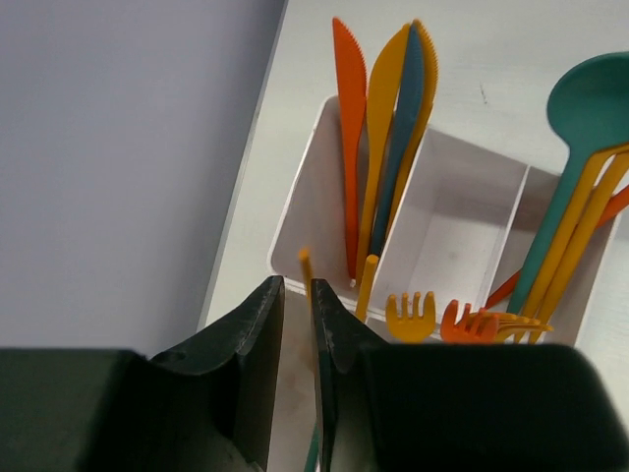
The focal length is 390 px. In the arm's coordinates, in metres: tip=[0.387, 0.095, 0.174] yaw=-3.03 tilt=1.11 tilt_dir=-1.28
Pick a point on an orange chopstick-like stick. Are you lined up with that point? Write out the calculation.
Orange chopstick-like stick: pixel (616, 204)
Where the gripper would land if lowered straight down: (375, 302)
Offset right in the picture ≈ 0.136 m
Offset up in the picture ≈ 0.043 m
Picture right, in the arm's axes = (cos(yaw), sin(yaw)) = (cos(-3.03), sin(-3.03)) = (-0.994, -0.111)
Picture up, in the arm's axes = (-sin(yaw), cos(yaw)) = (0.111, -0.994)
Move = offset right × picture right + offset up × picture up = 0.136 × (-0.994, -0.111) + 0.043 × (0.111, -0.994) = (-0.130, -0.058) m
New position = tip + move = (0.387, 0.095) + (-0.130, -0.058) = (0.257, 0.037) m
Length of the move = √((-0.130)² + (-0.058)²) = 0.142 m
Lined up (within 0.02 m)? 0.142 ≥ 0.02, so no
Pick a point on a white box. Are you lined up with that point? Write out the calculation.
White box: pixel (473, 206)
Where the gripper would land if lowered straight down: (375, 302)
Offset right in the picture ≈ 0.075 m
Offset up in the picture ≈ 0.066 m
Picture right, in the arm's axes = (cos(yaw), sin(yaw)) = (cos(-3.03), sin(-3.03)) = (-0.994, -0.111)
Picture up, in the arm's axes = (-sin(yaw), cos(yaw)) = (0.111, -0.994)
Move = offset right × picture right + offset up × picture up = 0.075 × (-0.994, -0.111) + 0.066 × (0.111, -0.994) = (-0.067, -0.074) m
New position = tip + move = (0.387, 0.095) + (-0.067, -0.074) = (0.320, 0.021) m
Length of the move = √((-0.067)² + (-0.074)²) = 0.100 m
Lined up (within 0.02 m)? 0.100 ≥ 0.02, so no
